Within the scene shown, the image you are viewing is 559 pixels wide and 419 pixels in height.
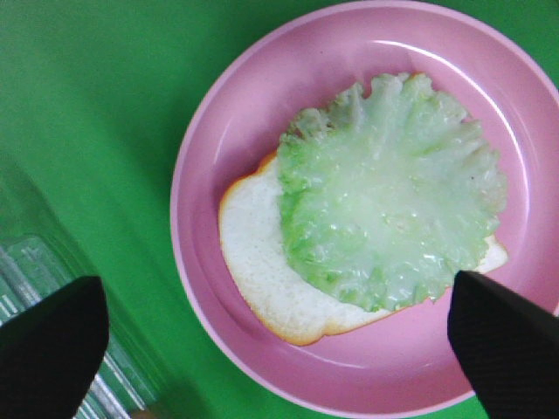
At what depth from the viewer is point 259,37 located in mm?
231

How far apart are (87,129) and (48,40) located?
0.161 ft

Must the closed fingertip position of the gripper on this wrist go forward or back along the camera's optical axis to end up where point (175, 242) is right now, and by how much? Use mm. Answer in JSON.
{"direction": "forward", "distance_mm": 90}

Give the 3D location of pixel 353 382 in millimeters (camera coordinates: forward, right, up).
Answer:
(238, 41, -106)

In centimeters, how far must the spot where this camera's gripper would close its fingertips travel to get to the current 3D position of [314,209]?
9.9

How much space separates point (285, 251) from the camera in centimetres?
22.0

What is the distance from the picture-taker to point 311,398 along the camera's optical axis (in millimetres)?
224

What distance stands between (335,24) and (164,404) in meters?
0.232

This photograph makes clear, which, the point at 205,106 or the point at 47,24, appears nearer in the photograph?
the point at 205,106

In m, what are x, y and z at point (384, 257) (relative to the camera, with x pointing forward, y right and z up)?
(0.221, 0.055, -0.034)

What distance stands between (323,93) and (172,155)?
0.089m

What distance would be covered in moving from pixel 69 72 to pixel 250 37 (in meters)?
0.097

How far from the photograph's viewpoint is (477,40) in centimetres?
21.0

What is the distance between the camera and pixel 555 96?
0.209m

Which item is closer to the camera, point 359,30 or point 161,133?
point 359,30

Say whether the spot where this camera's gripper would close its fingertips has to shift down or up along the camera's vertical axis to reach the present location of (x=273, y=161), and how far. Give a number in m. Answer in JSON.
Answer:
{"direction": "up", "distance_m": 0.046}

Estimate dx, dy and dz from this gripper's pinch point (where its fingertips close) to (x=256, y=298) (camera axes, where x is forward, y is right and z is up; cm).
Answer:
(10.3, -1.1, -2.4)

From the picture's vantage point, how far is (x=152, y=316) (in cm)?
25.0

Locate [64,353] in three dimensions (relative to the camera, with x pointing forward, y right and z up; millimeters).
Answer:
(98, -48, -37)

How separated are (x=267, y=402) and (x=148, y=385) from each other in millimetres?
71

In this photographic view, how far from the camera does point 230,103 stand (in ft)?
0.708

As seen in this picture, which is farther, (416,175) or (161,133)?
(161,133)

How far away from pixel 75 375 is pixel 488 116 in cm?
22.1

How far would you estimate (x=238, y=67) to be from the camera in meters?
0.201

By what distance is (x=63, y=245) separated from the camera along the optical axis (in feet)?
0.793
